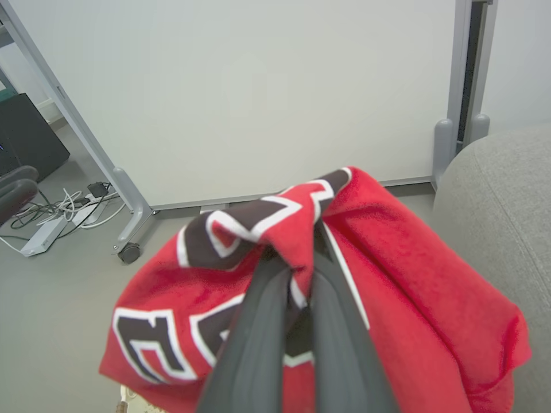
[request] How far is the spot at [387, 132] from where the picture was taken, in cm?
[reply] approx. 68.7 centimeters
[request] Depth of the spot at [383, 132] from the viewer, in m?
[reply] approx. 0.689 meters
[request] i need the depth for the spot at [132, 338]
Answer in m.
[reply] approx. 0.083 meters
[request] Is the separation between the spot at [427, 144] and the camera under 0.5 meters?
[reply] no
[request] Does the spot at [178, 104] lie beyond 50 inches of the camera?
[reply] no
